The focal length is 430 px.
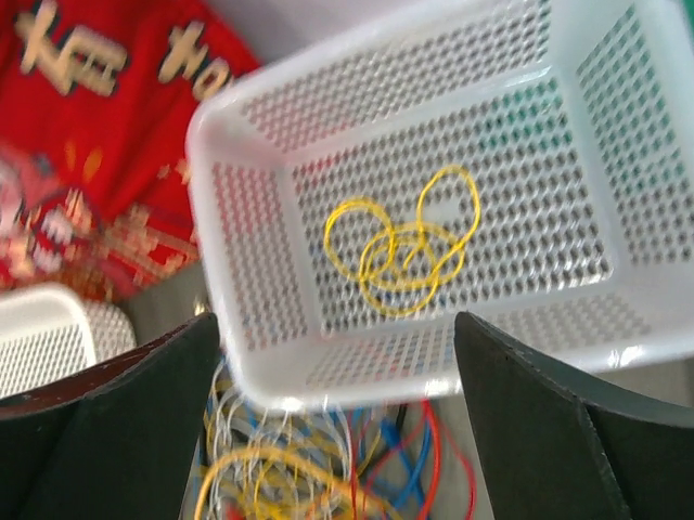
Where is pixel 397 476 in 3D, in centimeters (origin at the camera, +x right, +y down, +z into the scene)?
(4.7, 19.9, 39.5)

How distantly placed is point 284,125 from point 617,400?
0.361 m

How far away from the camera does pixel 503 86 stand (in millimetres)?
368

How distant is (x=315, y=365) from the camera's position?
1.217 ft

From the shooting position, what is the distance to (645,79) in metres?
0.266

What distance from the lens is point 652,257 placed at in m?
0.301

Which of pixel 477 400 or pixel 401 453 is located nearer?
pixel 477 400

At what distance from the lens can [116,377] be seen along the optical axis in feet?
0.286

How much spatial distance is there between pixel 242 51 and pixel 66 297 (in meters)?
0.314

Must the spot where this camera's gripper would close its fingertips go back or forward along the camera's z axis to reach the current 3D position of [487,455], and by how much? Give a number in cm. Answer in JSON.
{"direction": "back", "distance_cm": 3.4}

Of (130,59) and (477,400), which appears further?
(130,59)

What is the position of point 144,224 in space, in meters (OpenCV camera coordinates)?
(-0.201, -0.039, 0.420)

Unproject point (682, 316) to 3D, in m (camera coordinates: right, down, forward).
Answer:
(0.204, 0.032, 0.255)

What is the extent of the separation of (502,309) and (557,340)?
82mm

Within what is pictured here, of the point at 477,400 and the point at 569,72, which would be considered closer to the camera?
the point at 477,400

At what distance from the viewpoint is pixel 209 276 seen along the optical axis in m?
0.352

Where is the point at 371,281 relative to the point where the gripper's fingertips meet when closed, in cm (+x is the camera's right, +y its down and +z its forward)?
(2.7, -0.3, 25.8)

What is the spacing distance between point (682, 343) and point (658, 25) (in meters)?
0.188

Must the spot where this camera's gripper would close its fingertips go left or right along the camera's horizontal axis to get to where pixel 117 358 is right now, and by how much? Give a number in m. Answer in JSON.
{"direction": "left", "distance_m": 0.050}

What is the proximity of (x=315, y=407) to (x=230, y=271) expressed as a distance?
132 mm

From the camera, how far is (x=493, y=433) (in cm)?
11.1

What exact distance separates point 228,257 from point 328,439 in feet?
0.670

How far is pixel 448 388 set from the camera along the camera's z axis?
0.951 ft

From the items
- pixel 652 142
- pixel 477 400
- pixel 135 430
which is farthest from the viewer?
pixel 652 142

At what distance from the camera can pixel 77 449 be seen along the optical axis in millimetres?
68

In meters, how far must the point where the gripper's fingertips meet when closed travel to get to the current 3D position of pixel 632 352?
0.206

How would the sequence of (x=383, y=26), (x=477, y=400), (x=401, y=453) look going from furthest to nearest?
(x=401, y=453) > (x=383, y=26) > (x=477, y=400)
